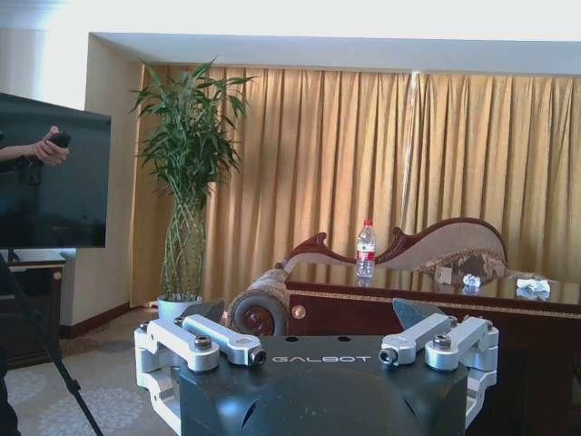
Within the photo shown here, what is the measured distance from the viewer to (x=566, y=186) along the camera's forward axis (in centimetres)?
308.3

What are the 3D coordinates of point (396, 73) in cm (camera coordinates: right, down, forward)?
(92.8, -132.5, 316.5)

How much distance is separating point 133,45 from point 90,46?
315 millimetres

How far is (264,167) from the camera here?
3278 millimetres

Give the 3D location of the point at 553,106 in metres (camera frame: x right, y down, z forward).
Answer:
(2.283, -1.008, 3.098)

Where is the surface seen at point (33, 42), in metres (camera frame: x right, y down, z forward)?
(-1.910, -1.330, 2.628)

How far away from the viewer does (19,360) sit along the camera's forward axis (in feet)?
7.035

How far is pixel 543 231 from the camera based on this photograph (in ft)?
10.103

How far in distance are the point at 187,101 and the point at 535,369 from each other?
247.7 cm

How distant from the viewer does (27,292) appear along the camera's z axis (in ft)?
6.896

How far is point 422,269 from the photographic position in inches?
95.30

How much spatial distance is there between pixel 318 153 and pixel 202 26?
1.365m

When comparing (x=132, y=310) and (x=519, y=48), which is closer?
(x=519, y=48)

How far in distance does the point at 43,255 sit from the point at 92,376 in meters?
0.971

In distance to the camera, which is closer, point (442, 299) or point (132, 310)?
point (442, 299)

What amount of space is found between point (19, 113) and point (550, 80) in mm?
4047

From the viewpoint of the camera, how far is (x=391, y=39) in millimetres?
2425

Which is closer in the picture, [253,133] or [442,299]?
[442,299]

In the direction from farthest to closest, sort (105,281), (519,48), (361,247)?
1. (105,281)
2. (519,48)
3. (361,247)

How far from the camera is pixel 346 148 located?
3210 mm

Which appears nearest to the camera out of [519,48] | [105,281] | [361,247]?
[361,247]

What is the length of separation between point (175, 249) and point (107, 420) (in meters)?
1.211

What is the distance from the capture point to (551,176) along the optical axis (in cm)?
310.6
